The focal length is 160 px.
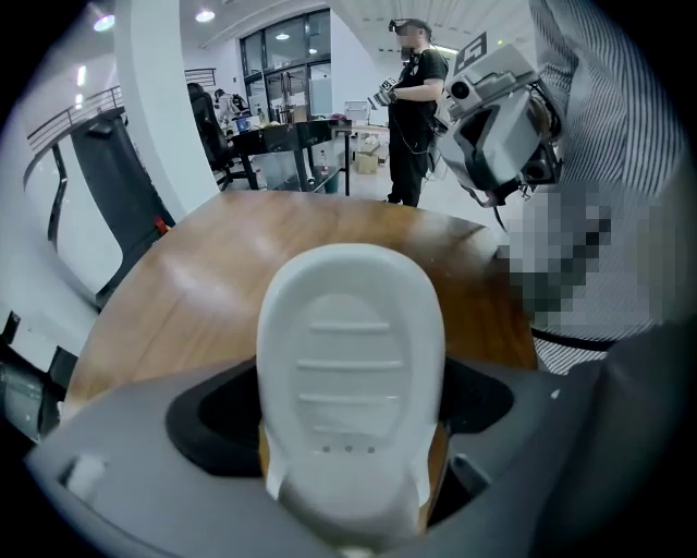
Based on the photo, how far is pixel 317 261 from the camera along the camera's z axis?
0.268 ft

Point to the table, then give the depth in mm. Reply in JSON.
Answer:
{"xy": [218, 273], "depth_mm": 172}

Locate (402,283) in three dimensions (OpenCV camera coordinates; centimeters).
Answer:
(2.8, 0.4, 8.1)

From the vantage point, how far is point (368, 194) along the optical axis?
180.2cm

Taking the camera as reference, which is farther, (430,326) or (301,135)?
(301,135)

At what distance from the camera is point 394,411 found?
69 millimetres

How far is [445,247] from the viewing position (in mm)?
193

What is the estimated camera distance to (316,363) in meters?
0.08

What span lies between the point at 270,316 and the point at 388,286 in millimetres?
62

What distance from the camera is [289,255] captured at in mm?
187

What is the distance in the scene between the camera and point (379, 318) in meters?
0.08

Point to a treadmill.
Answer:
(104, 207)

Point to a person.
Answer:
[414, 108]

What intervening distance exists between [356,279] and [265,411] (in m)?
0.09

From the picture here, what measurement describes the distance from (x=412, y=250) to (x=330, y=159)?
1637mm

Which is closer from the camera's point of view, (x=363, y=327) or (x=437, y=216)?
(x=363, y=327)

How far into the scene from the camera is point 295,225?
8.90 inches

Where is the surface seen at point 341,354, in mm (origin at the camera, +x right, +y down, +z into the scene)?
(-3, 39, 78)

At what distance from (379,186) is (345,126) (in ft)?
2.97

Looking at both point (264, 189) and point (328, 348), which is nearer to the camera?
point (328, 348)
